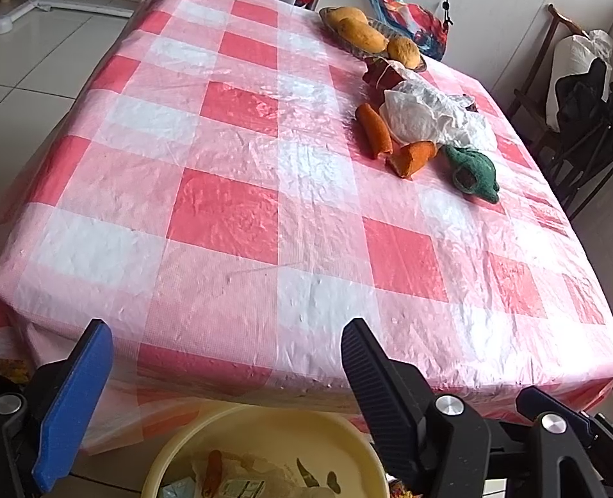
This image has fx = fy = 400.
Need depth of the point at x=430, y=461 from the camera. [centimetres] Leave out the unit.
7.2
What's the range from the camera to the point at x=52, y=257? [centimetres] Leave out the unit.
14.4
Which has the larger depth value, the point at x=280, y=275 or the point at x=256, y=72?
point at x=256, y=72
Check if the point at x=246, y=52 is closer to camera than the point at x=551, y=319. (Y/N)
N
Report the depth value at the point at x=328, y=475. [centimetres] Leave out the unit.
38.0
